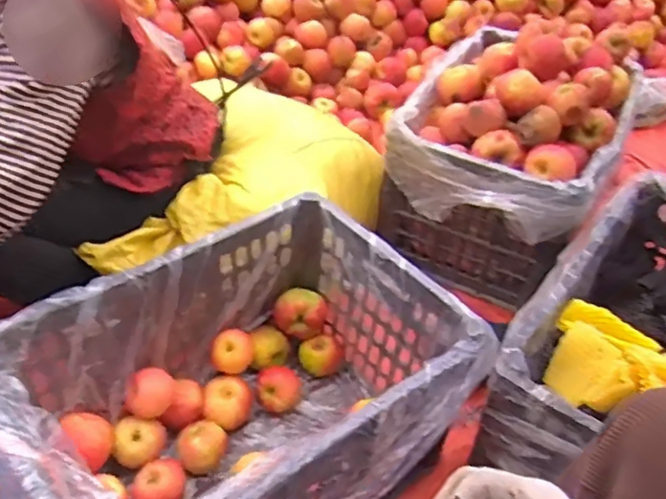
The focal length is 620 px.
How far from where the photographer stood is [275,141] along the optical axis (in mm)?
1112

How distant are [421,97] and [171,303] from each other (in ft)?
1.900

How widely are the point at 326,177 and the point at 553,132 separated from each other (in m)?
0.386

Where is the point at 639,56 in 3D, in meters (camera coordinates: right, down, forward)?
(0.857, -0.539, 1.727)

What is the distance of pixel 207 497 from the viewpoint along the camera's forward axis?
1.880ft

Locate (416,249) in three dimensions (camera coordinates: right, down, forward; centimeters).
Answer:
(16.3, 0.1, 120.4)

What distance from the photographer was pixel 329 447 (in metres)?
0.618

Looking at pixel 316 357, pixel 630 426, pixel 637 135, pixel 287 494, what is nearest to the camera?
pixel 630 426

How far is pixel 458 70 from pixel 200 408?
72.9 cm

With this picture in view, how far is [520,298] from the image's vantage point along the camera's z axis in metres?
1.129

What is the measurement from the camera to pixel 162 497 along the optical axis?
0.798m

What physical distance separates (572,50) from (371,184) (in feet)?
1.438

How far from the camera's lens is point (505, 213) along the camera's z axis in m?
0.979

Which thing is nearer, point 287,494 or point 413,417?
point 287,494

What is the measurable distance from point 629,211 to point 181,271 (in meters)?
0.646

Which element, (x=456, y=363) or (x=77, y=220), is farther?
(x=77, y=220)

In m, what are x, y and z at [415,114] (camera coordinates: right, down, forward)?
(0.149, -0.243, 1.109)

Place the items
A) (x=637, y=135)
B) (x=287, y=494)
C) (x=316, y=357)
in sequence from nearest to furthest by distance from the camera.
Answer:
1. (x=287, y=494)
2. (x=316, y=357)
3. (x=637, y=135)

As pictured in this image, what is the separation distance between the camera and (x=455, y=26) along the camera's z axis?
1679 millimetres

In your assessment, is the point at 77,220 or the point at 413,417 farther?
the point at 77,220

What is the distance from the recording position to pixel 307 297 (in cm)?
95.3

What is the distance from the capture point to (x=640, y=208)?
2.988 feet

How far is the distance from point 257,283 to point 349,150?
34.2 cm
